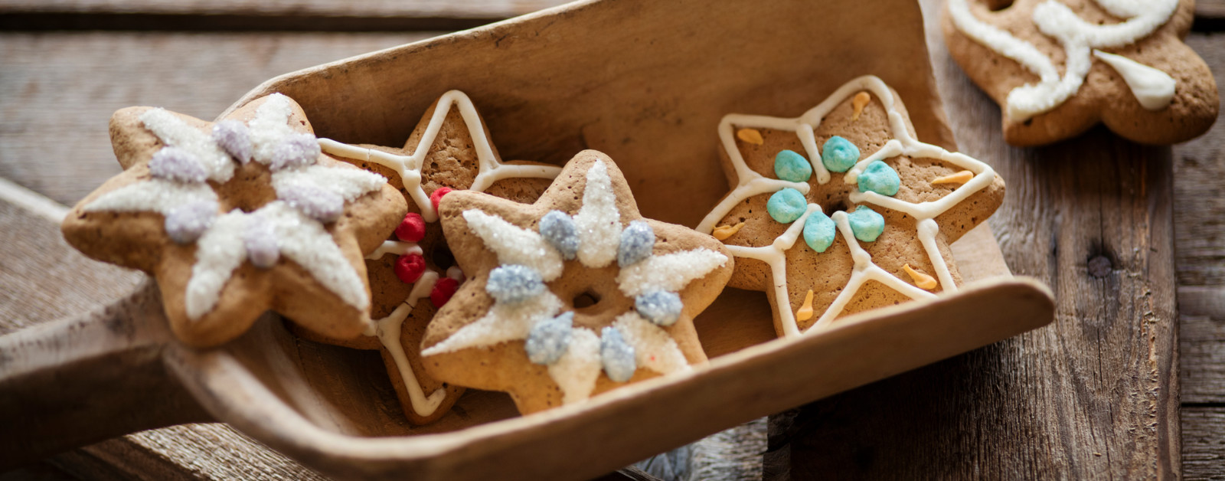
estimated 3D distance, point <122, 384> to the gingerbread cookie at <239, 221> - 2.0 in
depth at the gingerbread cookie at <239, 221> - 8.9 in
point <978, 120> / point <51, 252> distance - 14.1 in
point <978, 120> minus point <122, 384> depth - 4.3 in
